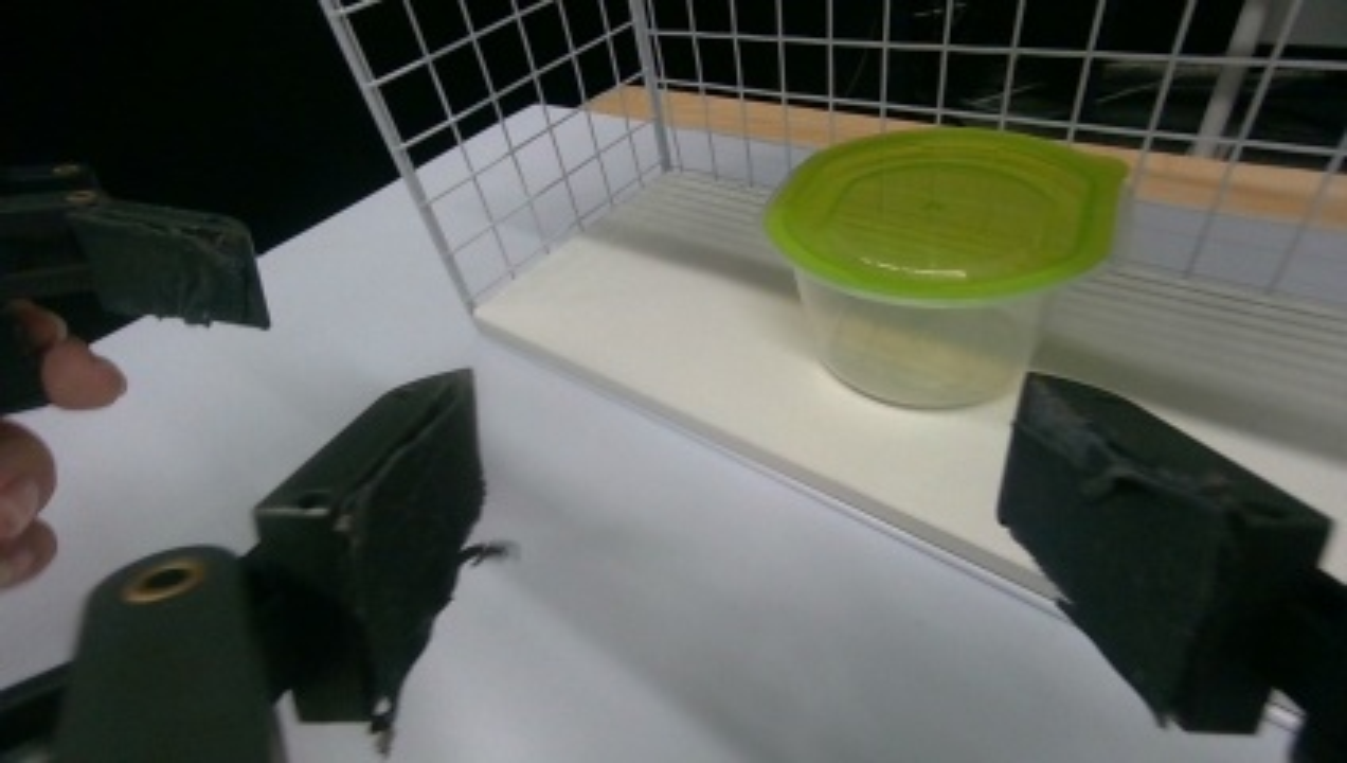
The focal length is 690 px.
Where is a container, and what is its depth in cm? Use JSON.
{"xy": [932, 224], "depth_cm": 22.0}
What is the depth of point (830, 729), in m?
0.182
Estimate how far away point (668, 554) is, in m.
0.231
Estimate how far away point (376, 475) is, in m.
0.068
